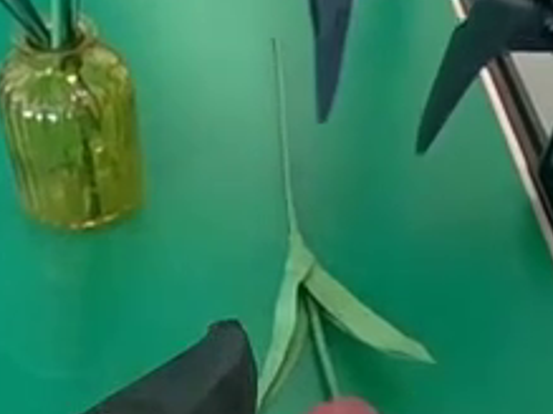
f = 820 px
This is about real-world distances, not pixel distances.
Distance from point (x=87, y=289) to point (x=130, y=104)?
around 0.088 metres
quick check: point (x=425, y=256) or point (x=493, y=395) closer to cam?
point (x=493, y=395)
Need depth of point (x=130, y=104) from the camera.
around 0.392 metres
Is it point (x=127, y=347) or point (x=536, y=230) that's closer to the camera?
point (x=127, y=347)
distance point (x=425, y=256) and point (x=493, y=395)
around 0.085 metres
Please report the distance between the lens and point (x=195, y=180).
around 0.450 metres
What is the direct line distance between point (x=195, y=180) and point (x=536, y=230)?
around 0.187 metres
